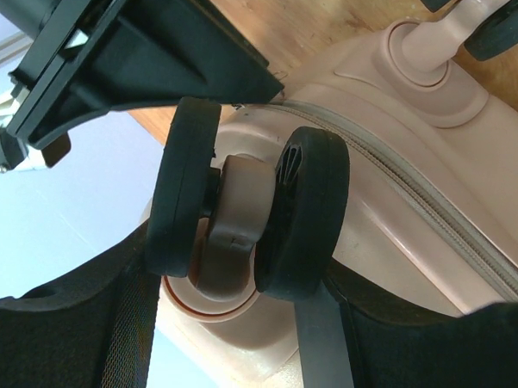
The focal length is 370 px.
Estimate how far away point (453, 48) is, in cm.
20.4
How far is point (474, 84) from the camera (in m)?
0.224
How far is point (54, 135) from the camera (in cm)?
17.6
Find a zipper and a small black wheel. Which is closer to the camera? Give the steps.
Zipper: pixel (502, 275), depth ≈ 17.1 cm
Small black wheel: pixel (297, 243), depth ≈ 9.8 cm
Comparison: 9.8 < 17.1
Answer: small black wheel
